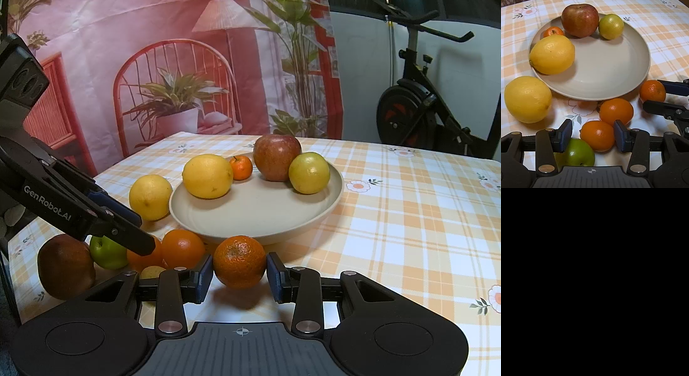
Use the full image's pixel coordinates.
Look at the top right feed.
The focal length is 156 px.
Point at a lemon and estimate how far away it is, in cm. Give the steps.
Pixel: (553, 54)
Edges: (533, 68), (571, 42)
Size in pixels = sqrt((571 - 533)**2 + (68 - 42)**2) = 46 px
Actual size ~ 6.2 cm
Distance from the camera = focal length * actual size / size in pixels = 156 * 6.2 / 46 = 21.0 cm
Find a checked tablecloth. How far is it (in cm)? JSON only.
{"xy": [678, 32], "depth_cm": 33.3}
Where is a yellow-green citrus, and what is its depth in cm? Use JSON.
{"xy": [611, 26], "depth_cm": 25.4}
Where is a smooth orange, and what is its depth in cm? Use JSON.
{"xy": [597, 135], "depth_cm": 16.2}
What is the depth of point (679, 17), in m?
0.381
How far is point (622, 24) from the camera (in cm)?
25.9
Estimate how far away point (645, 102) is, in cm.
18.8
